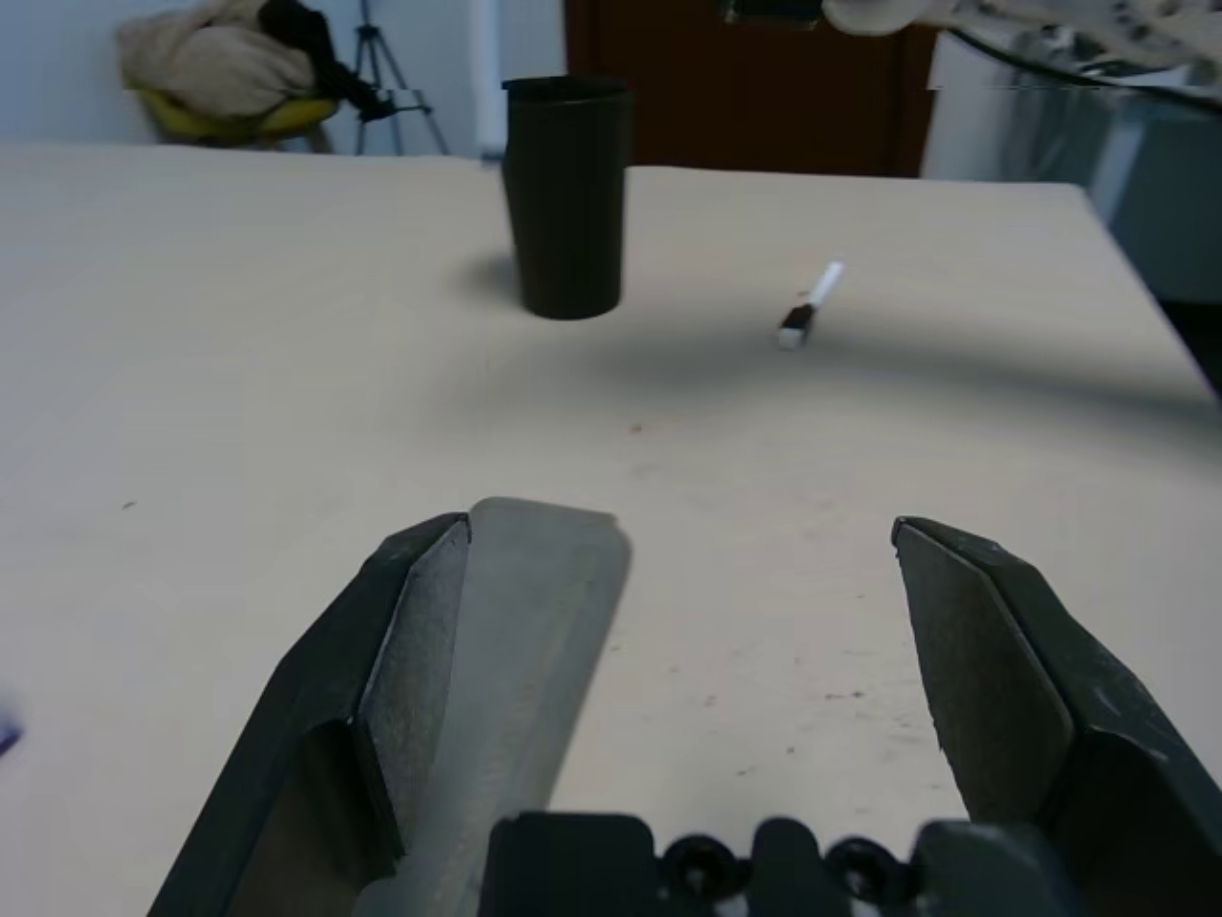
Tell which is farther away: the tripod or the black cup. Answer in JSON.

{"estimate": "tripod"}

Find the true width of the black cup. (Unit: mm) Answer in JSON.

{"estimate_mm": 60}

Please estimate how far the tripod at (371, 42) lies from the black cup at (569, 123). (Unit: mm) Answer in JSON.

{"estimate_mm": 1977}

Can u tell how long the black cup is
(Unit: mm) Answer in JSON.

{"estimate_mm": 130}

